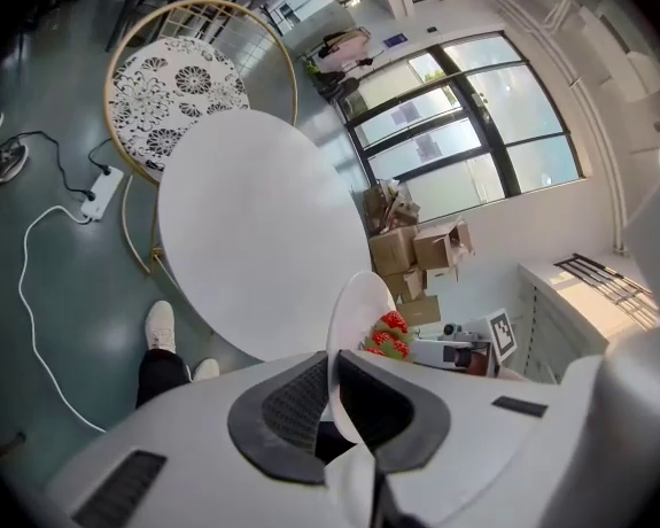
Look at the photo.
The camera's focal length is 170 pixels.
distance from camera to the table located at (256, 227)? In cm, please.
around 22 cm
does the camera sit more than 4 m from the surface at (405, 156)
no
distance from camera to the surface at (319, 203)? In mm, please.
around 366 mm
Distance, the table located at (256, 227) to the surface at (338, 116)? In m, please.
around 4.23 m
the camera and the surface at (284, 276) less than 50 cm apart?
yes
